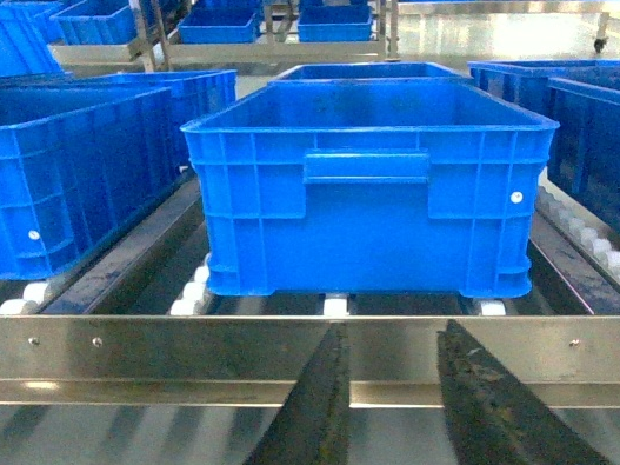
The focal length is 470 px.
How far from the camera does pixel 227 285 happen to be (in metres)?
0.46

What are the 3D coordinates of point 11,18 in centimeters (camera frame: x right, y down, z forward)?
(-70.7, -51.0, 116.1)

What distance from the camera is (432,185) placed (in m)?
0.40

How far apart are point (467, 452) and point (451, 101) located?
76.3 cm

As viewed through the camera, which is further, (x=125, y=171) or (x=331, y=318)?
(x=125, y=171)

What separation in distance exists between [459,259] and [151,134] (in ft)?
1.77

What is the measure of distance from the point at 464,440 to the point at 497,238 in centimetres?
36.1

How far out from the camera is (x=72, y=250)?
546 millimetres

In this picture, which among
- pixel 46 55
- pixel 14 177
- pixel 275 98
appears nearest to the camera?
pixel 14 177

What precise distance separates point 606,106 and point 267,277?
19.63 inches

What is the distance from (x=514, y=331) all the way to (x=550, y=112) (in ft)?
1.77

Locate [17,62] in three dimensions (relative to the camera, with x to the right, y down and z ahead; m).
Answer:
(-0.684, -0.398, 1.142)

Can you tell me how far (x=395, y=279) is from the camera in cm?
44.2

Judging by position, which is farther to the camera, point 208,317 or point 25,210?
point 25,210

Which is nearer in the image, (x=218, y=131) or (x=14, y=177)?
(x=218, y=131)

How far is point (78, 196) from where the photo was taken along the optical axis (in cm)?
55.8

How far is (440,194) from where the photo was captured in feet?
1.31

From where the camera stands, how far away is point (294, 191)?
412mm

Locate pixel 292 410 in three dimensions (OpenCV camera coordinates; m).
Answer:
(-0.003, 0.027, 0.071)

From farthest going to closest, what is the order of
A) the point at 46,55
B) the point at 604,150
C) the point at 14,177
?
the point at 46,55, the point at 604,150, the point at 14,177

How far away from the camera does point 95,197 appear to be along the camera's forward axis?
23.48 inches

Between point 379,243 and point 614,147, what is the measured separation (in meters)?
0.39

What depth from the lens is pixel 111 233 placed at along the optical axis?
62.4 cm
